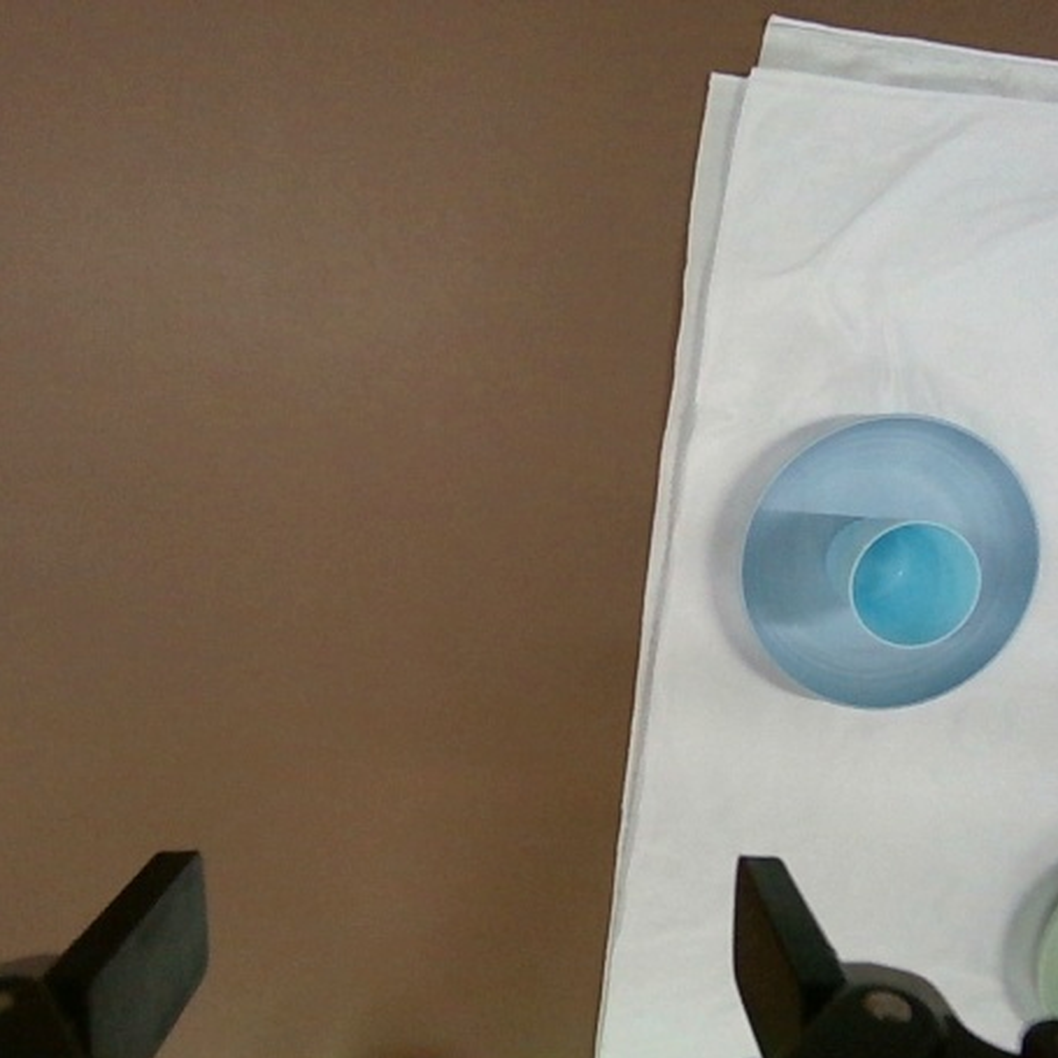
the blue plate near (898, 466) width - 20 cm.
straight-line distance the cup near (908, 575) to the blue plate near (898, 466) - 8 cm.
